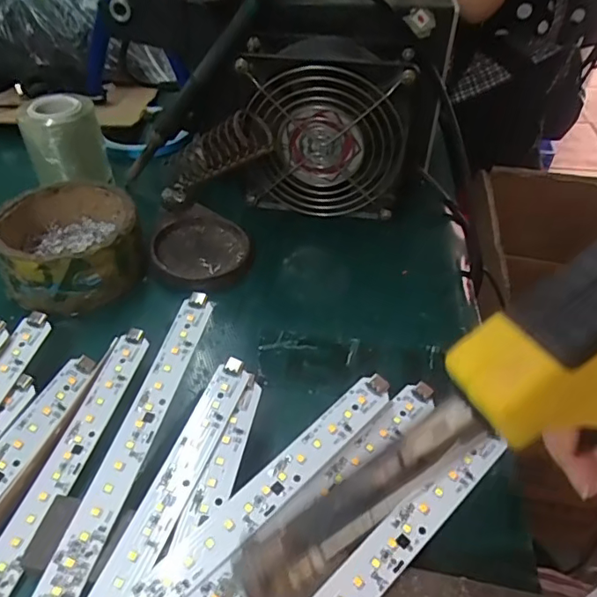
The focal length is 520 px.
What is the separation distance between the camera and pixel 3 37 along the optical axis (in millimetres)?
498

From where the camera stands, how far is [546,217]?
0.788m

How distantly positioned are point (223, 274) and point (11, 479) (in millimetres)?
165

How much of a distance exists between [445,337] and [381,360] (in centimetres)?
4.3

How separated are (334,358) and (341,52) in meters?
0.190

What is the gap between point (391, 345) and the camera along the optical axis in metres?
0.312

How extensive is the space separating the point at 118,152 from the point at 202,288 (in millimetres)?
194

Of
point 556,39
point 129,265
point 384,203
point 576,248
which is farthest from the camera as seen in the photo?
point 576,248

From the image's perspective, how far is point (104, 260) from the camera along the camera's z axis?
0.312 metres

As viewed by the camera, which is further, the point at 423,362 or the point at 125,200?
the point at 125,200

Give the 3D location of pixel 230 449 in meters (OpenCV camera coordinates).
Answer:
(-0.031, 0.069, 0.236)

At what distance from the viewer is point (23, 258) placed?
11.65 inches

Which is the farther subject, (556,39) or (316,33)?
(556,39)

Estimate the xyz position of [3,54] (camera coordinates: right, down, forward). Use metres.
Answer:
(-0.288, -0.238, 0.505)

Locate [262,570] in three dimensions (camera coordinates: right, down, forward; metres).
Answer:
(-0.011, 0.081, 0.154)

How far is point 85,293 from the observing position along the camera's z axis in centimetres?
31.7

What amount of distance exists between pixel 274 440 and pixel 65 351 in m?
0.147

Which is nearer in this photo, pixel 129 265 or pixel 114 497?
pixel 114 497

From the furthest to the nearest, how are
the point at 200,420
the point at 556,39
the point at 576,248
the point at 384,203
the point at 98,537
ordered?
the point at 576,248 > the point at 556,39 > the point at 384,203 > the point at 200,420 > the point at 98,537

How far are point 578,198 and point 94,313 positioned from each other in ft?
2.310

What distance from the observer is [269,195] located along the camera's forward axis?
15.47 inches

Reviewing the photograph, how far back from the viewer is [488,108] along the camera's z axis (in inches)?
30.04

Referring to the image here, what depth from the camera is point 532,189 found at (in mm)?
758
